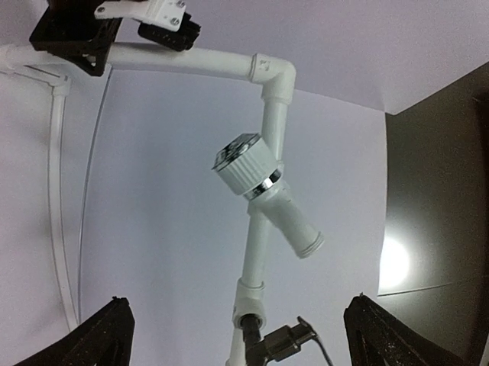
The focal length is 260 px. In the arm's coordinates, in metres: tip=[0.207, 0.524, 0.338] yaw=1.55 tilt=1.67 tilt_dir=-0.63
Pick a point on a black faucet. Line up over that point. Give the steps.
Black faucet: pixel (294, 345)
Going straight down, the gripper lands: left of the image
Gap right in the image ≈ -0.133 m (measured in the arm's xy plane; from this camera angle, the point appears right of the landing spot)
Gap up in the image ≈ 0.031 m
Image right, in the arm's axes = (cos(yaw), sin(yaw)) = (cos(1.55), sin(1.55)) = (0.021, 1.000)
Image up, in the arm's axes = (-sin(yaw), cos(yaw)) = (-1.000, 0.021)
Move = gap right × image right + gap up × image up = -0.133 × (0.021, 1.000) + 0.031 × (-1.000, 0.021) = (-0.034, -0.132) m
Target = tip + move = (0.207, 0.524) + (-0.034, -0.132) = (0.173, 0.392) m
Length of the move = √((-0.034)² + (-0.132)²) = 0.136 m
Already lined up (within 0.02 m)? 0.136 ≥ 0.02, so no
